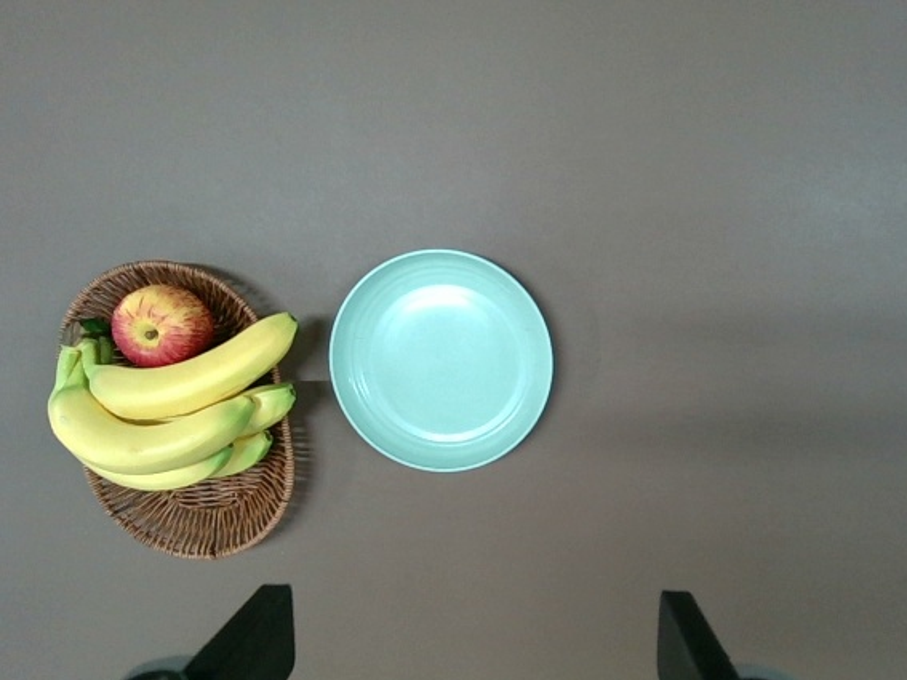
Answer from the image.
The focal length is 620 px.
What does the arm have to do, in the gripper's frame, to bring its fingertips to the pale mint-green plate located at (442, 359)? Answer in a sentence.
6 cm left, 6 cm up and 41 cm forward to get there.
